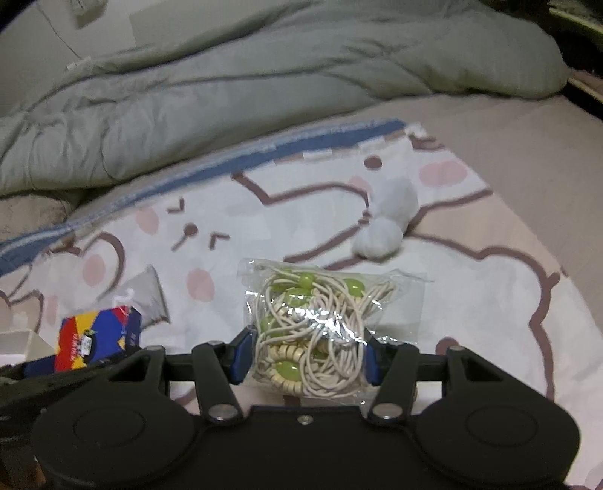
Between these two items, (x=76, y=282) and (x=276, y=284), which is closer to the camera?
(x=276, y=284)

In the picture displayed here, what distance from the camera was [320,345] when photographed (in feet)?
0.410

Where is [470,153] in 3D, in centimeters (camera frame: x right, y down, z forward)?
(25.7, -17.2, 36.7)

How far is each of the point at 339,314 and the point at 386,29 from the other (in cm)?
66.6

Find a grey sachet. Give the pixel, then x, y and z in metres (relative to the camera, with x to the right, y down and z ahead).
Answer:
(147, 294), at (-0.157, 0.031, 0.243)

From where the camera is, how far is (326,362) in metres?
0.122

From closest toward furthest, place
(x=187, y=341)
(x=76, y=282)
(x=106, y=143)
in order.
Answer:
1. (x=187, y=341)
2. (x=76, y=282)
3. (x=106, y=143)

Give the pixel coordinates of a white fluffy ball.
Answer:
[388,222]

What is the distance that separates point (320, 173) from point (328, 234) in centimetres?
10.0

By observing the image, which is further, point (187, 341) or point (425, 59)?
point (425, 59)

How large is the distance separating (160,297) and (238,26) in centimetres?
77.2

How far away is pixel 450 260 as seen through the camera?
240mm

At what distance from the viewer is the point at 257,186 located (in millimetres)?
329

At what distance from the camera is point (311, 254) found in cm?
27.1

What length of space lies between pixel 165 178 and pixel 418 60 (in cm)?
57.0

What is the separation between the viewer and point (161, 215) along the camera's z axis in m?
0.314

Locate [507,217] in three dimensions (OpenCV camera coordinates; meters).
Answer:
(0.217, -0.049, 0.246)

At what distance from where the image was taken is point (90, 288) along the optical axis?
0.275 meters

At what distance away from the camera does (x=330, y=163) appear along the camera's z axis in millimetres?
349
